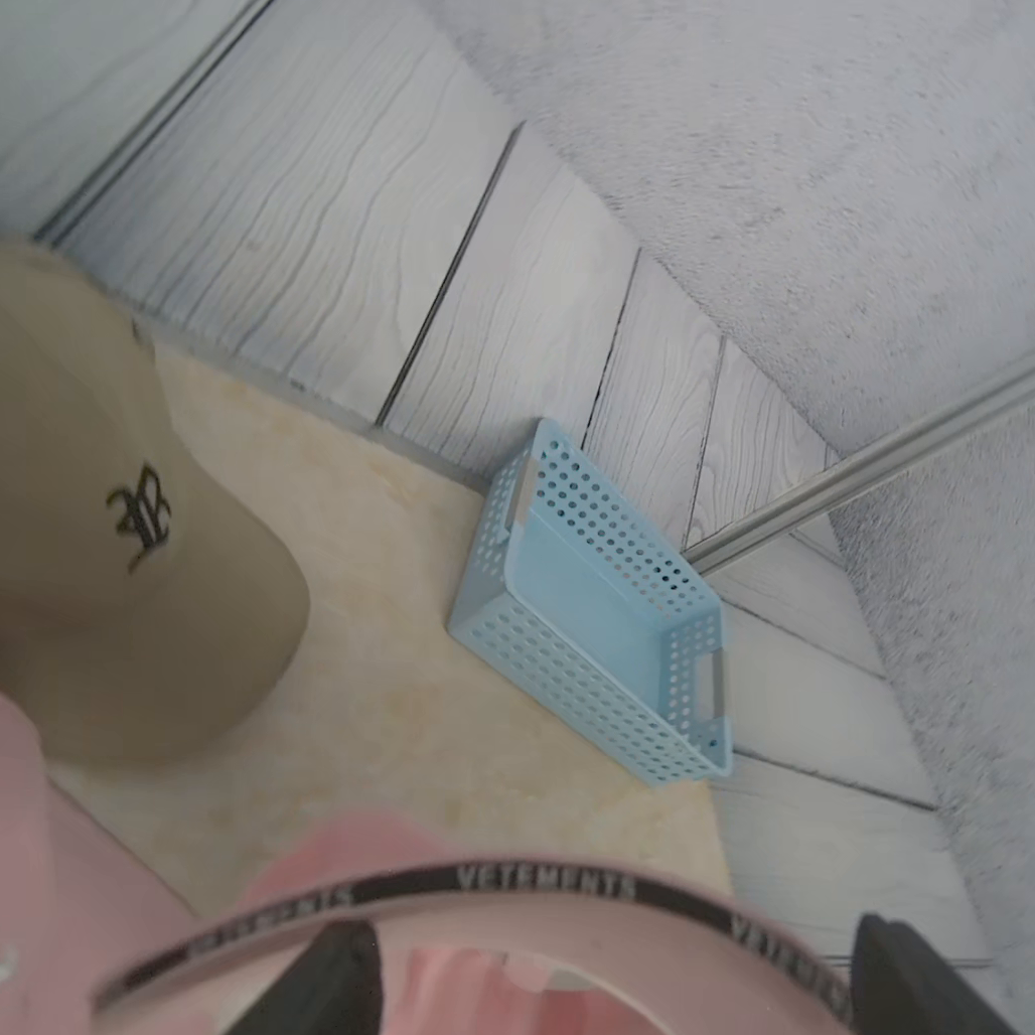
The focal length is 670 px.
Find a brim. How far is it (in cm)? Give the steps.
Position in the image: (134, 688)
Edge pixels: (68, 758), (263, 523)
Size in the image = sqrt((263 - 68)^2 + (758 - 523)^2) = 305 px
Physical size: about 15.5 cm
Depth = focal length * physical size / size in the image = 670 * 15.5 / 305 = 34.0 cm
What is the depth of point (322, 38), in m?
0.354
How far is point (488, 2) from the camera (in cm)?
37.0
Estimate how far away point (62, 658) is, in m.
0.298
